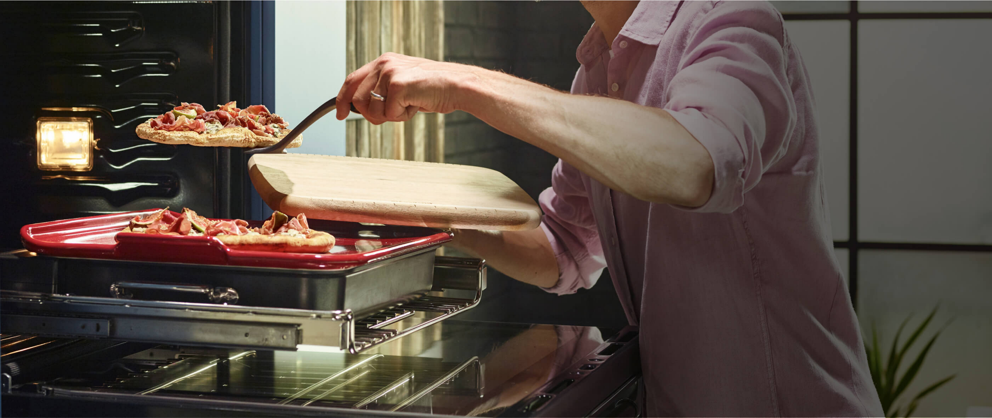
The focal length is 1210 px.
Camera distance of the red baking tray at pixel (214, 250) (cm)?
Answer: Approx. 110.9 centimeters
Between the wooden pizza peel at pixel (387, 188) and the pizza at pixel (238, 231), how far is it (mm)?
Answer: Approx. 230 millimeters
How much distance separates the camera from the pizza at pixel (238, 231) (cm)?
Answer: Approx. 122.7 centimeters
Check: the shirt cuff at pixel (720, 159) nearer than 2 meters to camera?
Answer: Yes
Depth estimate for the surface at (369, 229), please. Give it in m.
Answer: Approx. 1.367 meters
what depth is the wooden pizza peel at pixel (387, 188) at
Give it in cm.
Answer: Approx. 140.8 centimeters
